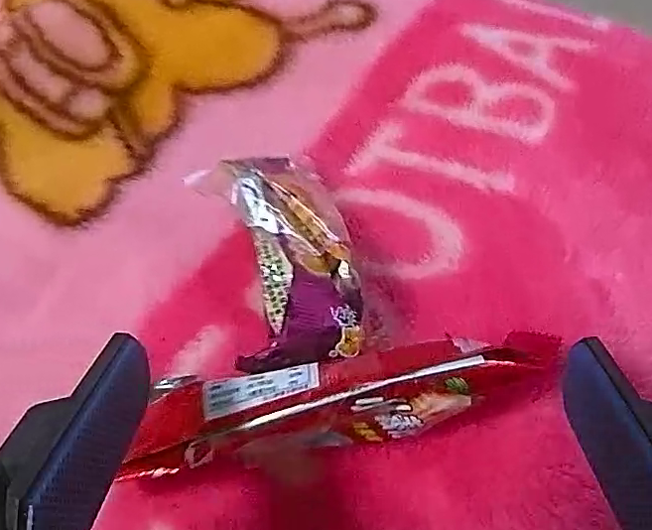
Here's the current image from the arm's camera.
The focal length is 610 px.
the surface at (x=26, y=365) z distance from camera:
169 mm
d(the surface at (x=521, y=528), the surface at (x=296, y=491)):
53 mm
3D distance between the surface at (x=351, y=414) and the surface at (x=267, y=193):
65 mm
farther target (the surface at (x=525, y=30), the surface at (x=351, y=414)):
The surface at (x=525, y=30)
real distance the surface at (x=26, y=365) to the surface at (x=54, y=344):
12 mm
